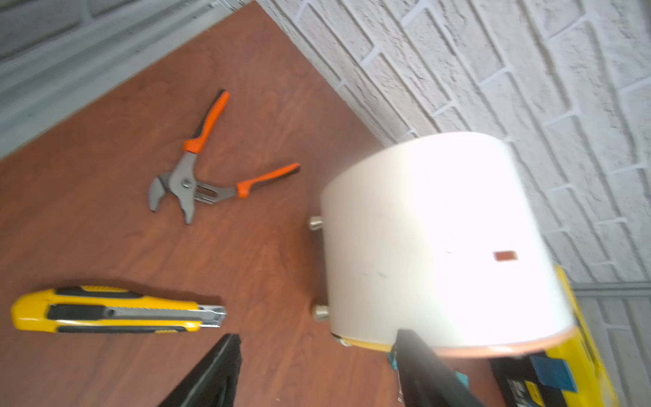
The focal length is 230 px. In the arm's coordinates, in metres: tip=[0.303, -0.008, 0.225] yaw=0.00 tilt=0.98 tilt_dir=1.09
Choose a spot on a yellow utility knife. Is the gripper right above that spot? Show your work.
Yellow utility knife: at (113, 312)
Where the gripper would land: (214, 314)
Gap right in the image ≈ -0.087 m
Gap up in the image ≈ 0.004 m
Image right, in the arm's axes = (cos(yaw), sin(yaw)) = (cos(0.00), sin(0.00)) = (1.000, 0.000)
Image up, in the arm's axes = (-sin(yaw), cos(yaw)) = (0.000, 1.000)
Move = gap right · image right + gap up · image up = -0.087 · (1.000, 0.000) + 0.004 · (0.000, 1.000) = (-0.087, 0.004) m
Target = tip + move = (0.303, -0.008) + (-0.087, 0.004) = (0.216, -0.004) m
Length of the move = √((-0.087)² + 0.004²) = 0.087 m
Lined up (within 0.02 m)? 0.087 ≥ 0.02, so no
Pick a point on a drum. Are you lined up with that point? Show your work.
Drum: at (422, 239)
Where the gripper would land: (214, 314)
Gap right in the image ≈ 0.117 m
Gap up in the image ≈ 0.058 m
Image right, in the arm's axes = (cos(yaw), sin(yaw)) = (cos(0.00), sin(0.00)) = (1.000, 0.000)
Image up, in the arm's axes = (-sin(yaw), cos(yaw)) = (0.000, 1.000)
Move = gap right · image right + gap up · image up = 0.117 · (1.000, 0.000) + 0.058 · (0.000, 1.000) = (0.117, 0.058) m
Target = tip + move = (0.303, -0.008) + (0.117, 0.058) = (0.420, 0.050) m
Length of the move = √(0.117² + 0.058²) = 0.131 m
Lined up (within 0.02 m)? 0.131 ≥ 0.02, so no
